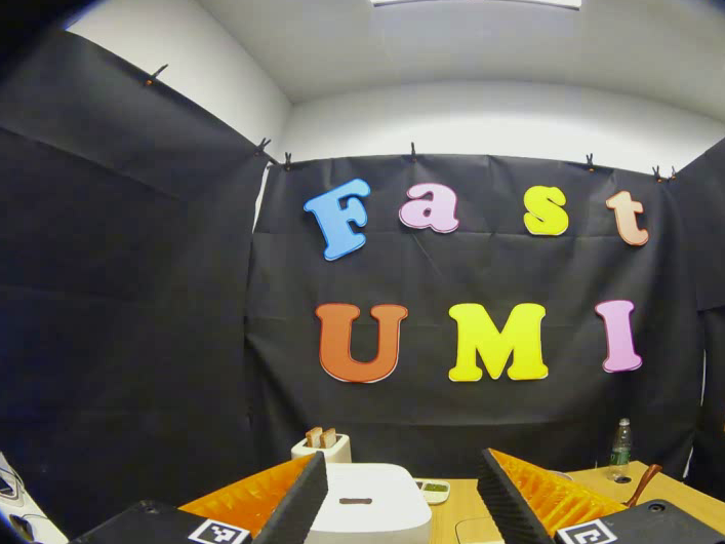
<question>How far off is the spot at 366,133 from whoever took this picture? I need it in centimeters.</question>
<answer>177.3 centimeters</answer>
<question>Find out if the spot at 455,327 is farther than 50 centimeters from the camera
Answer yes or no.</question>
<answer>yes</answer>
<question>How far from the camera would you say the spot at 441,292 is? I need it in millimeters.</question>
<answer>1023 millimeters</answer>
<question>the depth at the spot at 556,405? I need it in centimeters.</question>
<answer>81.5 centimeters</answer>
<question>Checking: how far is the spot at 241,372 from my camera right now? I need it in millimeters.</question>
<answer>984 millimeters</answer>
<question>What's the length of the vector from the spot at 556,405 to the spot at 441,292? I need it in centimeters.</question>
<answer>57.2 centimeters</answer>
